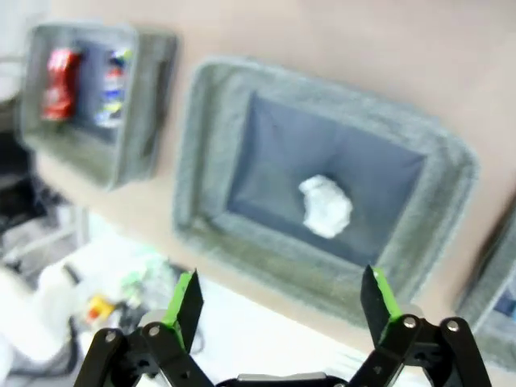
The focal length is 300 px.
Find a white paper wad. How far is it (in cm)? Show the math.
Pixel: (326, 206)
Edges: (300, 184), (344, 228)
Span in the image = √((344 - 300)² + (228 - 184)²) = 62 px
Physical span ≈ 7.3 cm
Depth = focal length · physical span / span in the image = 300 · 7.3 / 62 = 35.3 cm
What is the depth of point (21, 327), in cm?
38.3
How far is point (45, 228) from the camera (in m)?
2.286
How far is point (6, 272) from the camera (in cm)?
46.3
